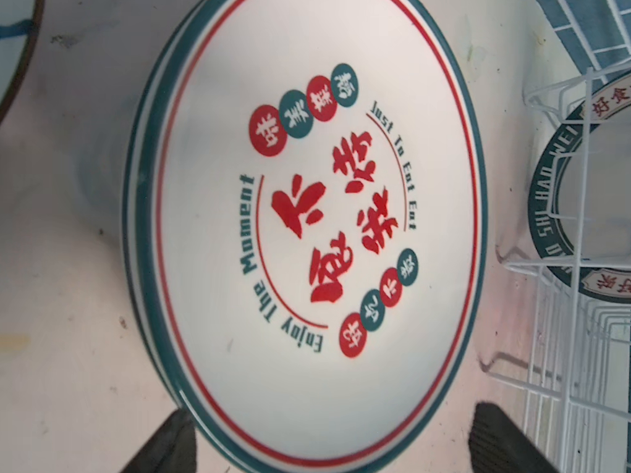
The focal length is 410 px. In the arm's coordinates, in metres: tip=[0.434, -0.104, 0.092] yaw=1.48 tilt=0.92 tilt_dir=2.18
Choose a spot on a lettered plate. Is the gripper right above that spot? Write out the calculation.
Lettered plate: at (305, 204)
Where the gripper would land: (212, 369)
Error right in the image ≈ 0.050 m
Error up in the image ≈ 0.048 m
Image right, in the arm's axes = (cos(yaw), sin(yaw)) = (cos(1.48), sin(1.48)) = (0.091, 0.996)
Image up, in the arm's axes = (-sin(yaw), cos(yaw)) = (-0.996, 0.091)
Move = error right × image right + error up × image up = 0.050 × (0.091, 0.996) + 0.048 × (-0.996, 0.091) = (-0.043, 0.054) m
Goal = tip + move = (0.434, -0.104) + (-0.043, 0.054) = (0.391, -0.050) m
Length of the move = √((-0.043)² + 0.054²) = 0.069 m
Lined up (within 0.02 m)? 0.069 ≥ 0.02, so no
